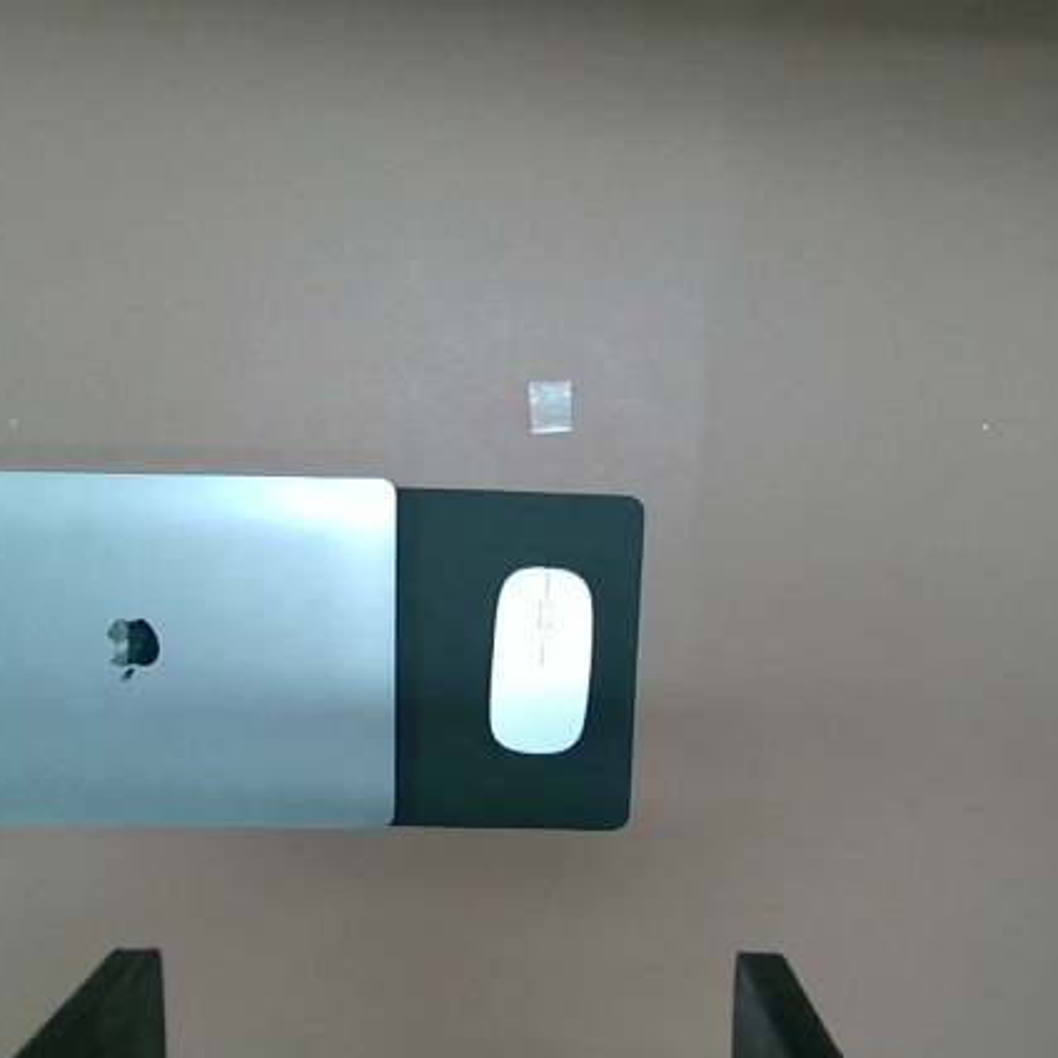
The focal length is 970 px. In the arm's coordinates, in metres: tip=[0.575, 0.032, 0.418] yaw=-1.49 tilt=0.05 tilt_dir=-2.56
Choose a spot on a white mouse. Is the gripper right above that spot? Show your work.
White mouse: pixel (545, 605)
Going straight down, the gripper lands at: (478, 620)
Error right in the image: about 0.040 m
Error up in the image: about 0.008 m
Image right, in the arm's axes = (cos(yaw), sin(yaw)) = (cos(-1.49), sin(-1.49)) = (0.081, -0.997)
Image up, in the arm's axes = (-sin(yaw), cos(yaw)) = (0.997, 0.081)
Move = error right * image right + error up * image up = 0.040 * (0.081, -0.997) + 0.008 * (0.997, 0.081) = (0.011, -0.039) m
Goal = tip + move = (0.575, 0.032) + (0.011, -0.039) = (0.586, -0.007) m
Length of the move = sqrt(0.011^2 + (-0.039)^2) = 0.041 m
Lined up (within 0.02 m)? 0.041 >= 0.02, so no
